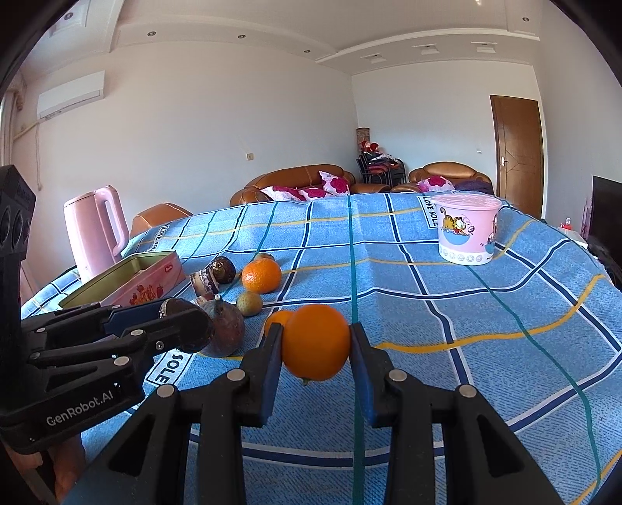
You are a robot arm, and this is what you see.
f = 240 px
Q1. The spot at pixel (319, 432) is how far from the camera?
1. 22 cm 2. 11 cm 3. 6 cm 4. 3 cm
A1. 2.

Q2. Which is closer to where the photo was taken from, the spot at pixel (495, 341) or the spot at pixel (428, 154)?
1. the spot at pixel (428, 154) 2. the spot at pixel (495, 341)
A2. 2.

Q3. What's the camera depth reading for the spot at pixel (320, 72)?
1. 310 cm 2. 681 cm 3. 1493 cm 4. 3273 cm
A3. 1.

